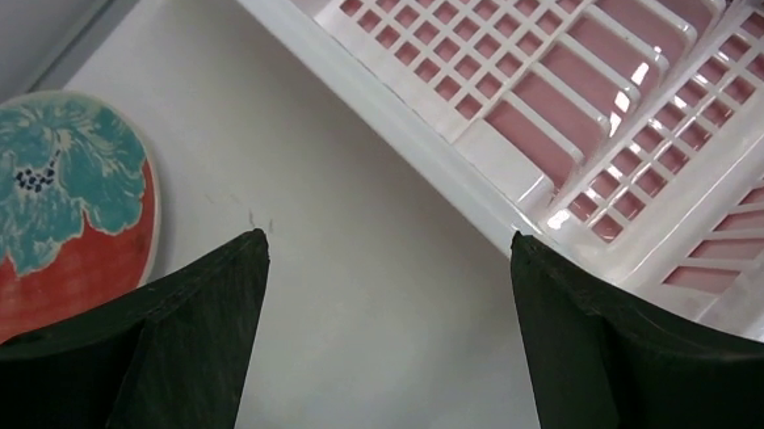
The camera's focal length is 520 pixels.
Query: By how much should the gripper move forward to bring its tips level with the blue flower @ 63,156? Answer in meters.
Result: 0.200 m
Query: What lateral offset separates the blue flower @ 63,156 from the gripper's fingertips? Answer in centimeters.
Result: left: 27.2 cm
